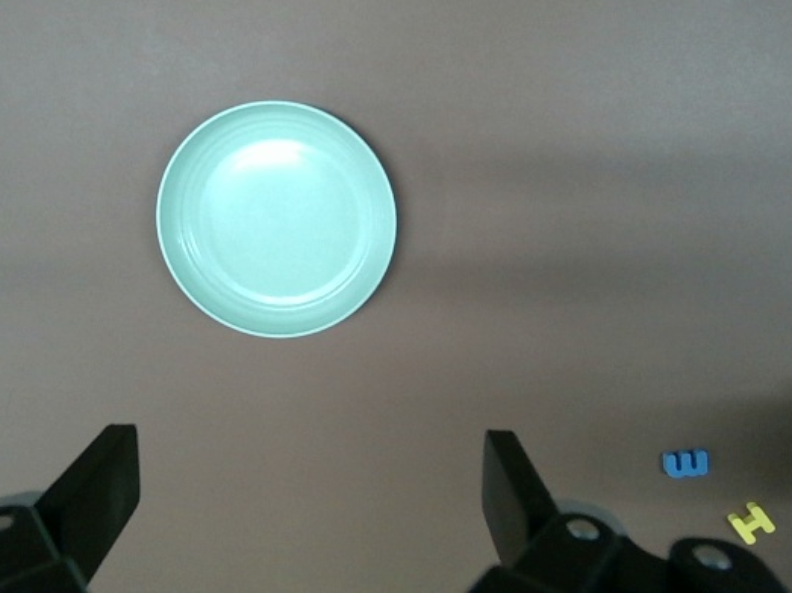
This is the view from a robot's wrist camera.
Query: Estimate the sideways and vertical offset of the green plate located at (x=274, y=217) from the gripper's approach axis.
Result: left by 5.5 cm, then up by 4.8 cm
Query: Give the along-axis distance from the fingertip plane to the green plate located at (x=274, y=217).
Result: 34.8 cm
